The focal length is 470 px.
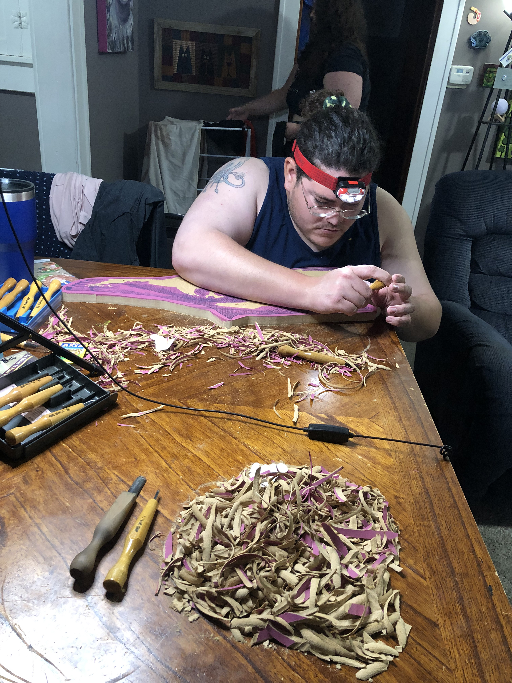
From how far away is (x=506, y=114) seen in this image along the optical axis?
2.75m

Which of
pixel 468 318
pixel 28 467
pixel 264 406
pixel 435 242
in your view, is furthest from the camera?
pixel 435 242

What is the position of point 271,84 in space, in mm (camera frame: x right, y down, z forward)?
(78, -1327, 2418)

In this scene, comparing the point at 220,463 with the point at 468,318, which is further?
the point at 468,318

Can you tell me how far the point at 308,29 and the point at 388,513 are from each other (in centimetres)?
244

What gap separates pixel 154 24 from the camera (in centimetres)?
228

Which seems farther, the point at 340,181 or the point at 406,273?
the point at 406,273

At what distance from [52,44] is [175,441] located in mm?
2301

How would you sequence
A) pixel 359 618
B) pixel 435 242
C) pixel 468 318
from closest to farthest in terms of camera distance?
pixel 359 618 < pixel 468 318 < pixel 435 242

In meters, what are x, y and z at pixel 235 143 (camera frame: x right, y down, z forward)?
(-0.11, -1.07, 2.54)

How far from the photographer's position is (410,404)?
35.3 inches

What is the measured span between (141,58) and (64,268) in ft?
5.36

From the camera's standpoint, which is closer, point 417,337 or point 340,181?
point 340,181

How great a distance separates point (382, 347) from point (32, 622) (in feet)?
2.88

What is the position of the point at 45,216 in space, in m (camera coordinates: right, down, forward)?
(-0.82, -0.48, 1.82)

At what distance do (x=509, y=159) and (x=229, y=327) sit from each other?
2.69 metres

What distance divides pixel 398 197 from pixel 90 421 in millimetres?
2739

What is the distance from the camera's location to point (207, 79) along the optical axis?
93.5 inches

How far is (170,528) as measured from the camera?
23.3 inches

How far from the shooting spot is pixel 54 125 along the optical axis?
2.38 meters

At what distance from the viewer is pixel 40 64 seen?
2.25m

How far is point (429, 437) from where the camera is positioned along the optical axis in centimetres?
80

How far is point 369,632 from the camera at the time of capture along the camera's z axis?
49cm
